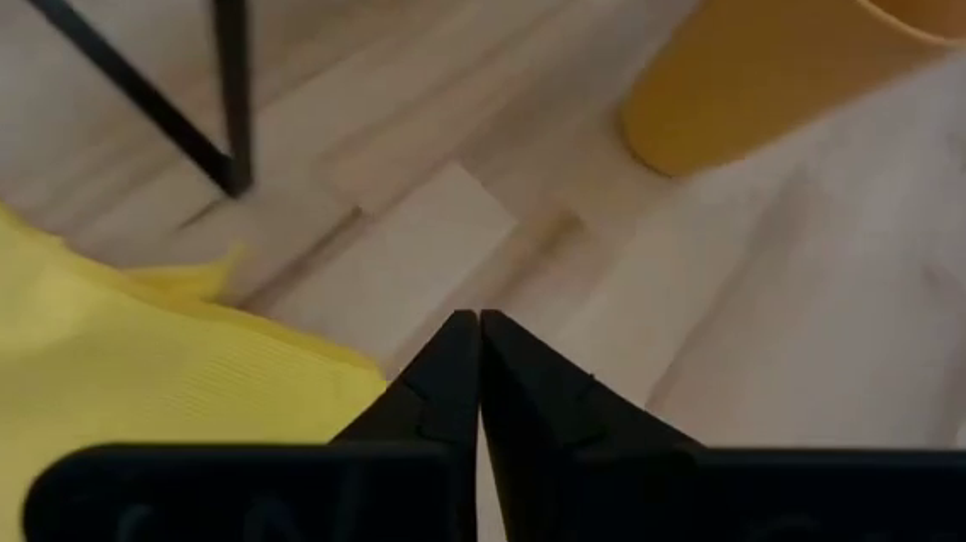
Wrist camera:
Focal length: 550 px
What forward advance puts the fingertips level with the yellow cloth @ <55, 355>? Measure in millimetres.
Around 39 millimetres.
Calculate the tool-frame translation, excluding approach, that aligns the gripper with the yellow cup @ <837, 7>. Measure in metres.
Right by 0.121 metres and up by 0.067 metres.
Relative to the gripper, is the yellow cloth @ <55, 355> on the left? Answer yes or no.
Yes.
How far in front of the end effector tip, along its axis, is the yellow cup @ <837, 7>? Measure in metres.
Around 0.095 metres.
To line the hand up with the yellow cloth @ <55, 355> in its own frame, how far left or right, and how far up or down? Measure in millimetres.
Left by 118 millimetres and down by 29 millimetres.
